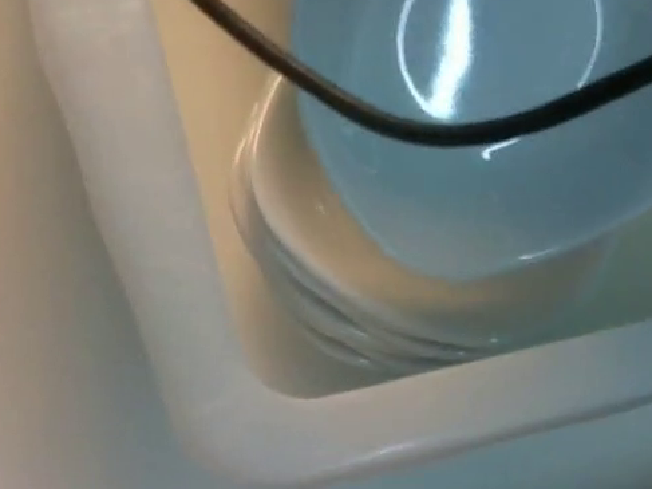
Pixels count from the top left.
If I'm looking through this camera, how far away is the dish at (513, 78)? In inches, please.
14 inches
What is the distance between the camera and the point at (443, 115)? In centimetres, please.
37 centimetres
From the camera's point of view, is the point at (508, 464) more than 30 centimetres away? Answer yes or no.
Yes
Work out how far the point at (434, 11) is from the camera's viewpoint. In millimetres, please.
362 millimetres
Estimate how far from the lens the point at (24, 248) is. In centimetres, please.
45 centimetres
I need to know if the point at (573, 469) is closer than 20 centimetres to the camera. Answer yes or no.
No
